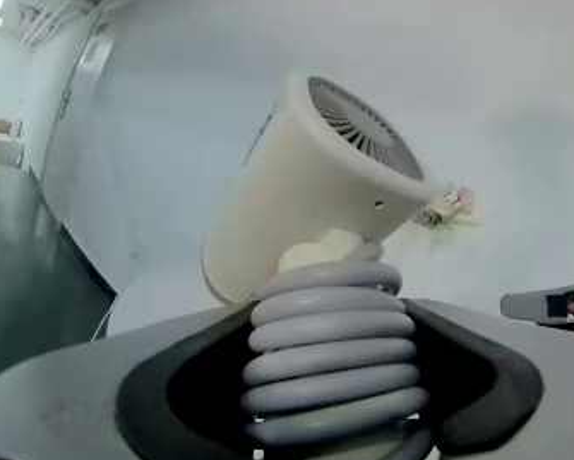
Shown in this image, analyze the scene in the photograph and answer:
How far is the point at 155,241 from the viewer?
1.154 m

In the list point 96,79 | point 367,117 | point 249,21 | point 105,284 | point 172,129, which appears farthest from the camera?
point 96,79

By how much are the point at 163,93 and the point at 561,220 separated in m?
1.669

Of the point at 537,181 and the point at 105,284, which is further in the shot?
the point at 105,284

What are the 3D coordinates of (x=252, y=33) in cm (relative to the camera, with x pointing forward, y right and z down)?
(89.5, -17.1, -81.2)

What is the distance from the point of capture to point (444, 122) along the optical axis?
582 mm

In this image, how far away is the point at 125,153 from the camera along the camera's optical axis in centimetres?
130.9

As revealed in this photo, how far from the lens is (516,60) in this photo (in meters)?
0.458

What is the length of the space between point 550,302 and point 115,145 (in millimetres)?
1837

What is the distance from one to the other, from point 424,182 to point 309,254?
5.5cm

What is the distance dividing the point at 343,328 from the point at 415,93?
760 millimetres

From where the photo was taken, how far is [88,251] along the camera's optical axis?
153.0 centimetres

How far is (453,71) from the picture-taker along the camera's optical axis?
21.81 inches

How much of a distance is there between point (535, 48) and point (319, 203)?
0.918 meters

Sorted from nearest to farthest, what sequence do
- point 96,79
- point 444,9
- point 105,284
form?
point 444,9 → point 105,284 → point 96,79

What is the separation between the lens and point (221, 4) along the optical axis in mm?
1000

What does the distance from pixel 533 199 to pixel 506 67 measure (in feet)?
1.277

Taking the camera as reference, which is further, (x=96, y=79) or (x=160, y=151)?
(x=96, y=79)

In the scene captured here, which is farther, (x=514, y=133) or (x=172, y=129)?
(x=172, y=129)

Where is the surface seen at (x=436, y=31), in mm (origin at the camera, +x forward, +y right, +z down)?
(562, 452, -599)

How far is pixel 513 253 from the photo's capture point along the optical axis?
1.708ft

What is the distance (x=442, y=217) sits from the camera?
1.374 ft

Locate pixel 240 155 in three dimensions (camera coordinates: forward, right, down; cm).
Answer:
(91.2, -17.2, -26.6)
